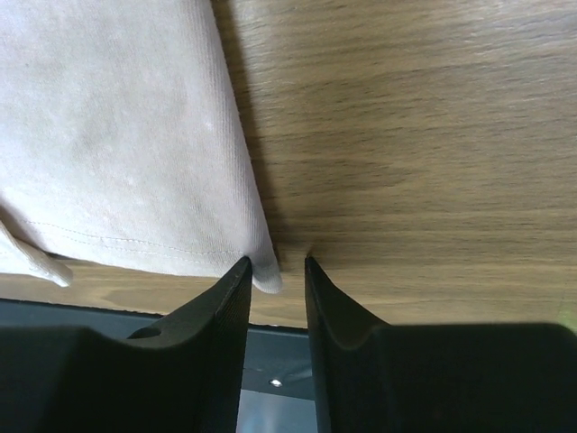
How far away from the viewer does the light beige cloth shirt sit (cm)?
About 11.5 centimeters.
